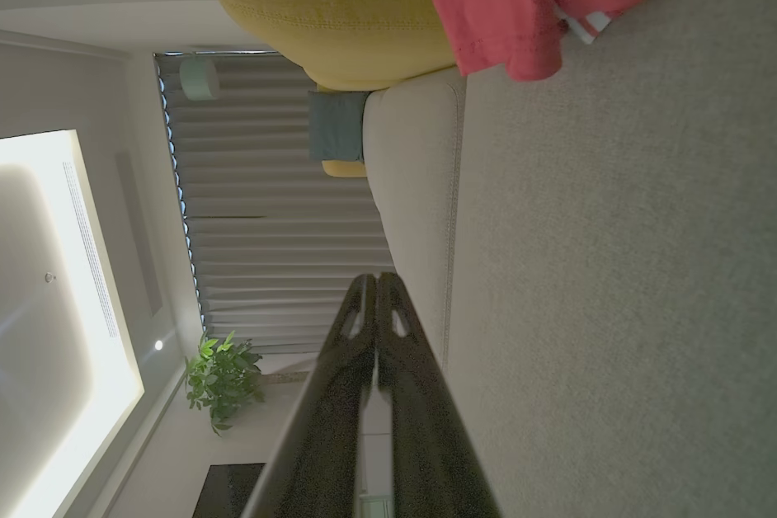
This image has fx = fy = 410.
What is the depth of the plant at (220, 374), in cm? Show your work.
Actual span ≈ 61.7 cm
Edge pixels: (200, 351), (245, 404)
Span in pixels = √((245 − 200)² + (404 − 351)²) = 70 px
Distance = focal length × actual span / span in pixels = 410 × 61.7 / 70 = 361.4 cm
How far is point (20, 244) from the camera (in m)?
2.246
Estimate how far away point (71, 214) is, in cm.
263.4
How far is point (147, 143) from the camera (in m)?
3.510
